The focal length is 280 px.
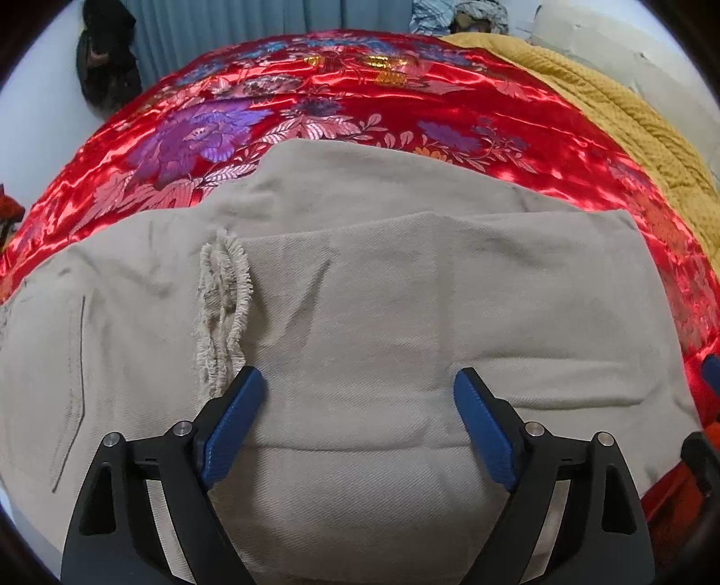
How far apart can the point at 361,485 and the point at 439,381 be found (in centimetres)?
5.0

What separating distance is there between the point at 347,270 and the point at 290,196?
54 millimetres

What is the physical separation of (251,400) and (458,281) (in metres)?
0.104

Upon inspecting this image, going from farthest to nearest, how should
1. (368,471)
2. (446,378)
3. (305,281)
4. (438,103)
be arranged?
(438,103)
(305,281)
(446,378)
(368,471)

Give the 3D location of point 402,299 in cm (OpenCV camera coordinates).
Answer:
(2.0, 0.1, 12.1)

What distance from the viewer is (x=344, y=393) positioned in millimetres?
98

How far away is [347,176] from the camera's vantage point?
0.139m

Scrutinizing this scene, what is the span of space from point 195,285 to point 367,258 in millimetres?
85

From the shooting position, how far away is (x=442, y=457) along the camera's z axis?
0.085 metres

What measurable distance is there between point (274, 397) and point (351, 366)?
0.032 m

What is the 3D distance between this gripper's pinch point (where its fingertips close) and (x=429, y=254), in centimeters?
6.7

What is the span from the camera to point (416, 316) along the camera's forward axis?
0.382 feet

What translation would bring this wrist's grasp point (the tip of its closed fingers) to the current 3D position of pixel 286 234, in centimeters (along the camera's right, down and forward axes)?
(-3.5, -6.7, 0.3)

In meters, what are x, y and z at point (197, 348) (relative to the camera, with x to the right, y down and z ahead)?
(-0.067, 0.021, 0.102)

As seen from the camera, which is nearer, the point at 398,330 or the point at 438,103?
the point at 398,330

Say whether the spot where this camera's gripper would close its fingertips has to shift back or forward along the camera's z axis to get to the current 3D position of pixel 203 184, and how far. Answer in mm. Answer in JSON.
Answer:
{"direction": "forward", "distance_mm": 48}

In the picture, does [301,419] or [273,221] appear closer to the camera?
[301,419]

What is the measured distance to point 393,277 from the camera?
0.126 m

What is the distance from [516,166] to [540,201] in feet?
0.273

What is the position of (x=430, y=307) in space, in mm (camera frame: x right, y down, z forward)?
(32, 4, 119)

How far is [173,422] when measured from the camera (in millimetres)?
84

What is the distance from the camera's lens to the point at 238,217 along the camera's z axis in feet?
0.452

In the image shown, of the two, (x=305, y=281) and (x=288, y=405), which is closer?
(x=288, y=405)

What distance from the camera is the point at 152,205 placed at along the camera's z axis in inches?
6.62

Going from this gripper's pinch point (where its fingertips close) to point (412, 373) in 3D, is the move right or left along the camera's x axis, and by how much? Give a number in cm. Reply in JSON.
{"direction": "right", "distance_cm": 2.2}

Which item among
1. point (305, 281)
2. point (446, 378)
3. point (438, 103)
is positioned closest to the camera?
point (446, 378)

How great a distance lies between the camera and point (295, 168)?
0.467 feet
